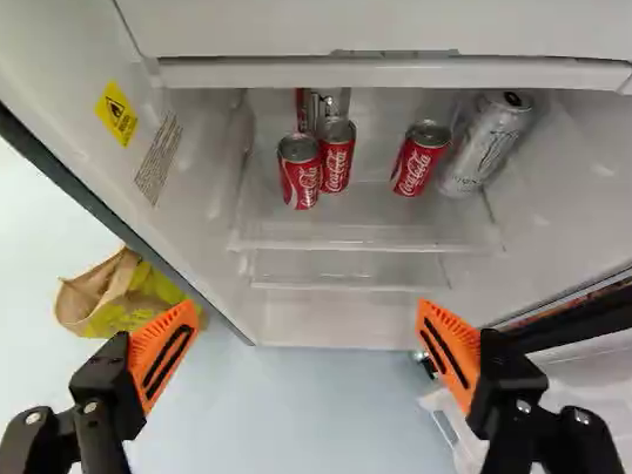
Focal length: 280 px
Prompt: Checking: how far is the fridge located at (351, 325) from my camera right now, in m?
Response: ~0.729 metres.

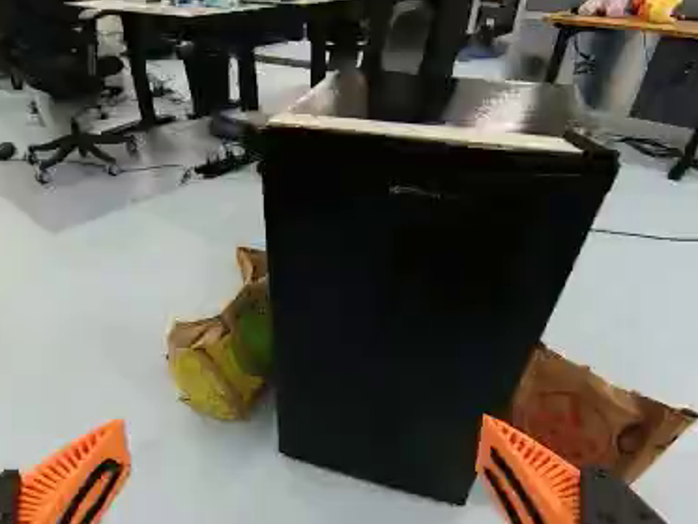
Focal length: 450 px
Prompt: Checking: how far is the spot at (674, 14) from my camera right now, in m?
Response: ~2.915 metres.

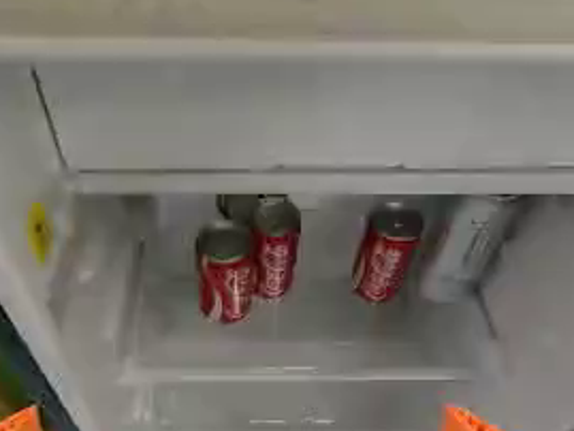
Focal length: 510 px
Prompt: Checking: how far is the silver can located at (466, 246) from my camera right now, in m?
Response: ~0.517 metres.

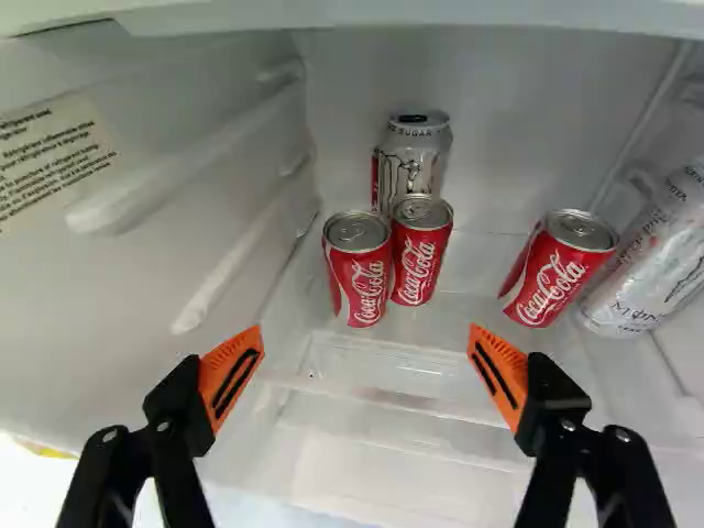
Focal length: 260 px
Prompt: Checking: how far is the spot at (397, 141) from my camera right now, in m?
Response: ~0.225 metres.

